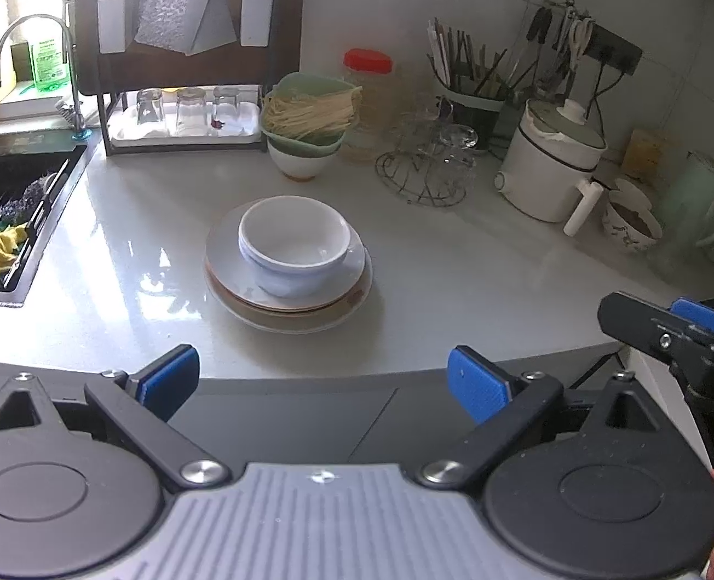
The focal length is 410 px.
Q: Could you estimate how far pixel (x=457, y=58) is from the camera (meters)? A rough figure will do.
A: 0.67 meters
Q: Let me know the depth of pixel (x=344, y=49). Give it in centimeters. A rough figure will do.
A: 70 centimeters
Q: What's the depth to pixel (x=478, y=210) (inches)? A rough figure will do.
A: 27 inches
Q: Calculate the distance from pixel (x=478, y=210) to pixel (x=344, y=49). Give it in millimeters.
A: 401 millimeters
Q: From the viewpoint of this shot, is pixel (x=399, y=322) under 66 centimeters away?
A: yes
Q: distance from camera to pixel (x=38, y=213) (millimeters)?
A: 501 millimeters
